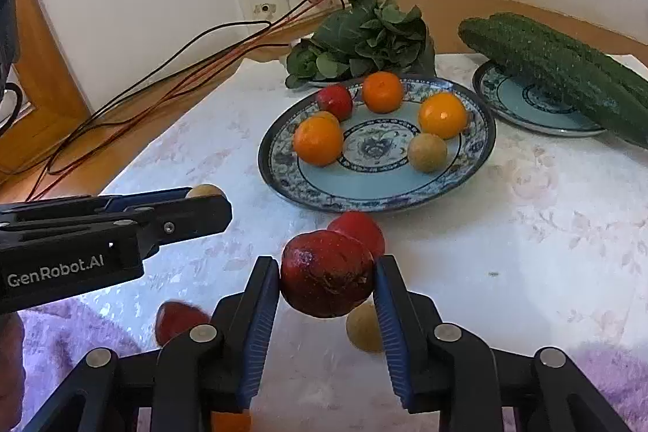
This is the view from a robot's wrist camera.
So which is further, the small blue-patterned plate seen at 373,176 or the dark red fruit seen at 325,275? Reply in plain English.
the small blue-patterned plate
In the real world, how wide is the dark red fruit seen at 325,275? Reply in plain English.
It's about 3.0 cm across.
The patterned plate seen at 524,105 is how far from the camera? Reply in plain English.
I'd estimate 26.2 cm.
